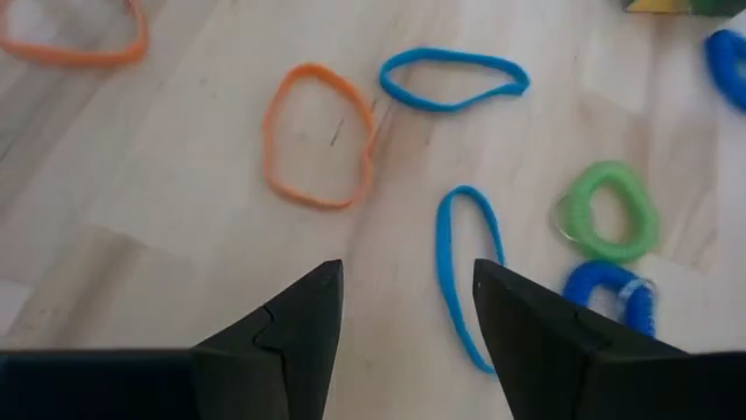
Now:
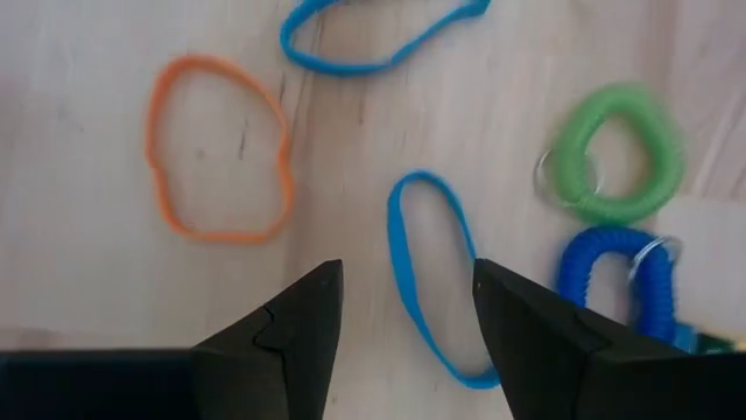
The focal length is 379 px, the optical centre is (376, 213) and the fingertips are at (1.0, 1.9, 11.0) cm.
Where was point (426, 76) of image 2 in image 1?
[476, 124]
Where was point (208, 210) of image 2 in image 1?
[298, 178]
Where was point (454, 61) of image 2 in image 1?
[497, 120]
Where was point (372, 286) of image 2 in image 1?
[417, 269]
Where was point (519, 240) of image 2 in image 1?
[534, 260]
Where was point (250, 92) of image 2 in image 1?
[349, 101]
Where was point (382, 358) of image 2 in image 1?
[417, 333]
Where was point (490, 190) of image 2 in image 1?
[516, 216]
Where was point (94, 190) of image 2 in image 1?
[214, 142]
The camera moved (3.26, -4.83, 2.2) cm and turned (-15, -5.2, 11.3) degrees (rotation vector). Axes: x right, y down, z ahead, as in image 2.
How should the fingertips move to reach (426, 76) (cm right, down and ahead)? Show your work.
Match in image 1: (476, 124)
Lens distortion: small
Corrected for the turn = (476, 124) rotated by (15, 5.2, -11.3) degrees = (494, -20)
Parallax in y = -20 − 76 = -96 px
Pixels from centre = -20 − 213 = -233 px
Depth = (focal length × move down − pixels from centre × move ahead) / parallax = (379 × (-4.83) − (-233) × 2.2) / (-96) = (-1830.57 − (-512.6)) / (-96) = -1317.97 / (-96) = 13.7 cm
Right of the camera = (x − centre x) × depth / focal length = (426 − 376) × 13.7 / 379 = 1.8 cm
Down from the camera = (y − centre y) × depth / focal length = (76 − 213) × 13.7 / 379 = -5.0 cm
Offset = (right, down, depth) − fingertips = (1.8, -5.0, 13.7) − (1.0, 1.9, 11.0) = (0.8, -6.9, 2.7) cm
Between the fingers? no
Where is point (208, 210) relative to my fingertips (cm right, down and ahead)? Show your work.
Match in image 1: (298, 178)
Lens distortion: small
Corrected for the turn = (298, 178) rotated by (15, 5.2, -11.3) degrees = (314, 89)
Parallax in y = 89 − 210 = -121 px
Pixels from centre = 89 − 213 = -124 px
Depth = (focal length × move down − pixels from centre × move ahead) / parallax = (379 × (-4.83) − (-124) × 2.2) / (-121) = (-1830.57 − (-272.8)) / (-121) = -1557.77 / (-121) = 12.9 cm
Right of the camera = (x − centre x) × depth / focal length = (208 − 376) × 12.9 / 379 = -5.7 cm
Down from the camera = (y − centre y) × depth / focal length = (210 − 213) × 12.9 / 379 = -0.1 cm
Offset = (right, down, depth) − fingertips = (-5.7, -0.1, 12.9) − (1.0, 1.9, 11.0) = (-6.7, -2.0, 1.9) cm
Between the fingers? no
